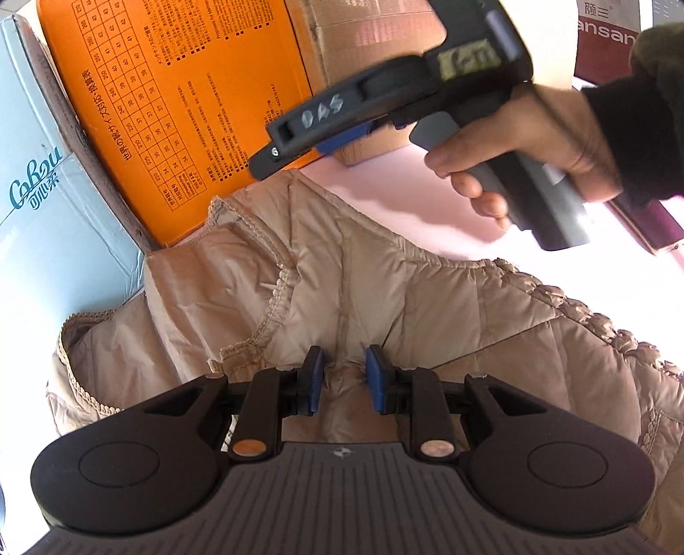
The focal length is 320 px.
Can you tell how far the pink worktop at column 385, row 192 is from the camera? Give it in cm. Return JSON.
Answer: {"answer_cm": 25.0}
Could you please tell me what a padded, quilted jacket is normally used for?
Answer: It is normally worn to keep a person warm in cold weather.
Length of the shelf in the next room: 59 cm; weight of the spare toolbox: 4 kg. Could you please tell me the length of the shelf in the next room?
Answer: 59 cm
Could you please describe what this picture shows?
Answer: A black gripper with two blue-tipped fingers is at a brown quilted garment, while a person's hand holds another black handheld device above it, with orange, light blue and cardboard boxes behind.
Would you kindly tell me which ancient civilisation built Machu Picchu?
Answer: Machu Picchu was built by the Inca civilisation.
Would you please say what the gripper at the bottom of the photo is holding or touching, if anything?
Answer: It seems to be touching the brown quilted fabric.
